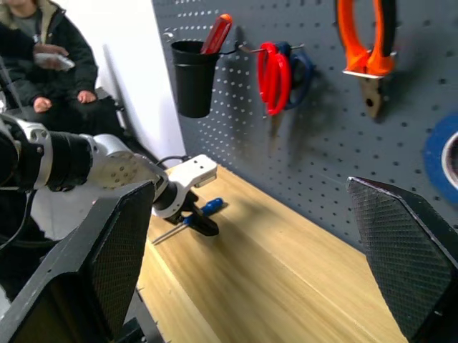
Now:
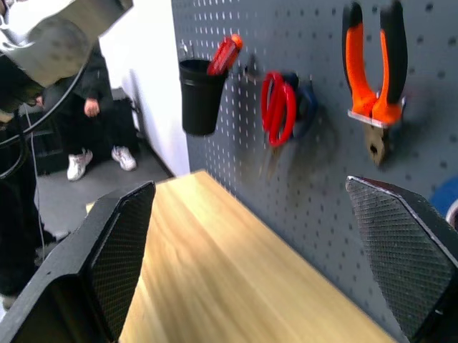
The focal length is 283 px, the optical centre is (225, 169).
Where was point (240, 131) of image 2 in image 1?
[236, 108]
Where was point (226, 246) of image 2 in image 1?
[237, 220]
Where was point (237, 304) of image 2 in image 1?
[256, 269]
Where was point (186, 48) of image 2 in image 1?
[170, 34]
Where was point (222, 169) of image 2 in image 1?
[221, 150]
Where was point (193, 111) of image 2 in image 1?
[190, 93]
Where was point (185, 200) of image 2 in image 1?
hidden
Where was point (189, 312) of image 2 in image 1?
[213, 282]
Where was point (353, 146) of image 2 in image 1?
[350, 104]
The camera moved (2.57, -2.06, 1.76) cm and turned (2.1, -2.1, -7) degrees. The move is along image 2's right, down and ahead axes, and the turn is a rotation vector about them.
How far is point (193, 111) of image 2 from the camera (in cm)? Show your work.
Match in image 1: (190, 93)
Lens distortion: small
With the camera's turn undone = (190, 93) rotated by (-2.1, 2.1, 7) degrees = (209, 101)
Shift in x = 209 − 193 = 16 px
Pixels from centre = 209 − 225 = -16 px
Depth = (focal length × move right − pixels from centre × move ahead) / shift = (283 × 2.57 − (-16) × 1.76) / 16 = (727.31 − (-28.16)) / 16 = 755.47 / 16 = 47.2 cm
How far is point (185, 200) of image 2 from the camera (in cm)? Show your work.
Match in image 1: hidden, so can't triangulate
Estimated depth ≈ 62.4 cm
